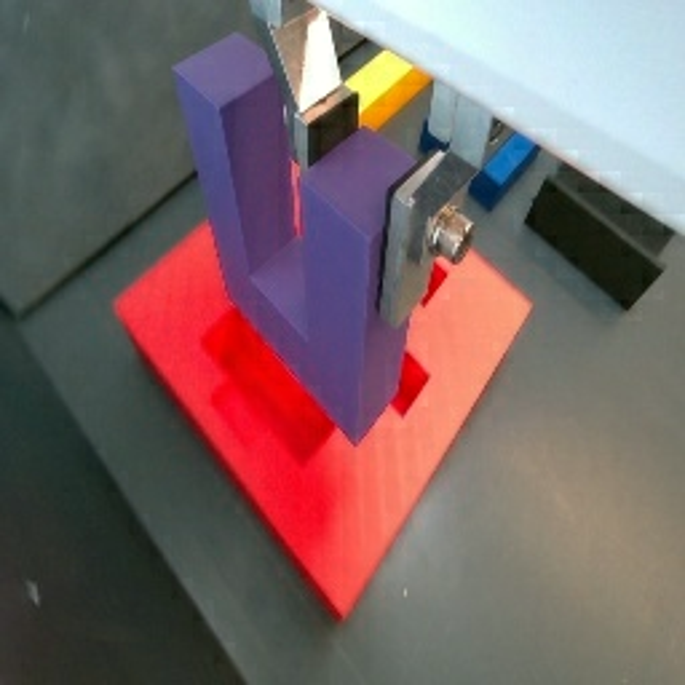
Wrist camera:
> Give an estimate of the distance between the point at (x=375, y=595) and the point at (x=416, y=383). [centimeters]
Roughly 11.9 cm
> Is it the point at (x=375, y=595) or the point at (x=260, y=306) that's closer to the camera?
The point at (x=260, y=306)
> The point at (x=595, y=560) and the point at (x=317, y=386): which one is nearer to the camera?
The point at (x=317, y=386)
> Give me the depth of the point at (x=416, y=383). [centimeters]
Roughly 32.6 cm
> What depth would a depth sensor at the camera report for the point at (x=651, y=450) in centimeters?
Roughly 35.0 cm
> How far from the point at (x=81, y=416) is the point at (x=651, y=450) in centimeters?
Roughly 46.9 cm
> How far do you reckon the point at (x=317, y=386) is from the point at (x=260, y=306) in centimeters?
Roughly 4.0 cm
> What's the distance to the point at (x=81, y=416) from the camera position in centimeters?
Roughly 32.9 cm
